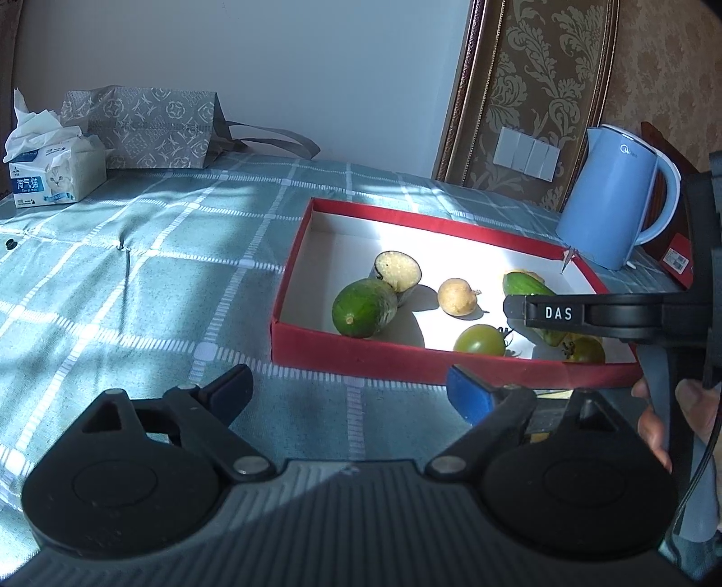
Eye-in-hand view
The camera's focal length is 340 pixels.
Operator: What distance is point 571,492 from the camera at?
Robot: Looks like 4.4 cm.
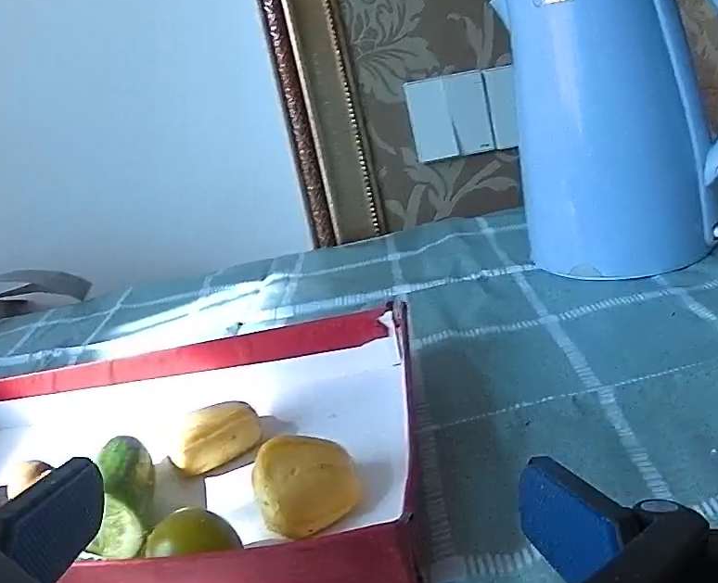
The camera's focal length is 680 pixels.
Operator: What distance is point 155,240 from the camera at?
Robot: Looks like 82.0 cm.
